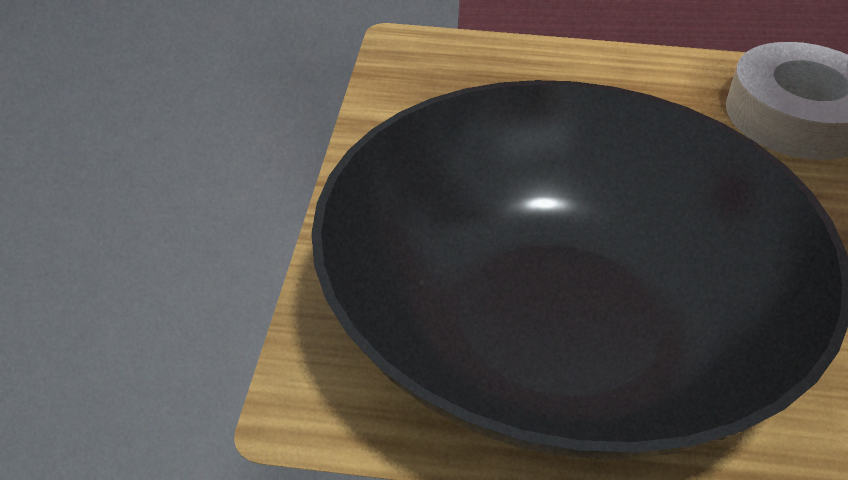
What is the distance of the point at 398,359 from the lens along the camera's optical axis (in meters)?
0.272

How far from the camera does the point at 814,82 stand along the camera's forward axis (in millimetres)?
410

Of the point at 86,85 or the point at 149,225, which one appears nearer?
the point at 149,225

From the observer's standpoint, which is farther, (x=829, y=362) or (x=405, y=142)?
(x=405, y=142)

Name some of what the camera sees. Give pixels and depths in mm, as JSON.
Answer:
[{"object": "bowl", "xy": [581, 268], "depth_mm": 327}]

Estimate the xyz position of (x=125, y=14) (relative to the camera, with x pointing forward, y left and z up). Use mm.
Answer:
(2130, 704, 532)

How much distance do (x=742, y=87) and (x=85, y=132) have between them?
162.7 cm

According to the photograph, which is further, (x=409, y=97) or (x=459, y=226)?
(x=409, y=97)

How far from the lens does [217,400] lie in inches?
52.26

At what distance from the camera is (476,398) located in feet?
0.912

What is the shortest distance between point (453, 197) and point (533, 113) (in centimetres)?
4.5

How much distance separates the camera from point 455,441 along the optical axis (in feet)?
0.907

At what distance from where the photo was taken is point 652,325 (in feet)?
1.008

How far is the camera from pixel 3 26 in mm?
2079

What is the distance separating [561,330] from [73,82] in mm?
1835

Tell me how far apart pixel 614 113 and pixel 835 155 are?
0.366ft

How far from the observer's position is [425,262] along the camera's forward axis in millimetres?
320

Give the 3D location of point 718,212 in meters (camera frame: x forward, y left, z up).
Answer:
(0.322, -0.105, 0.010)
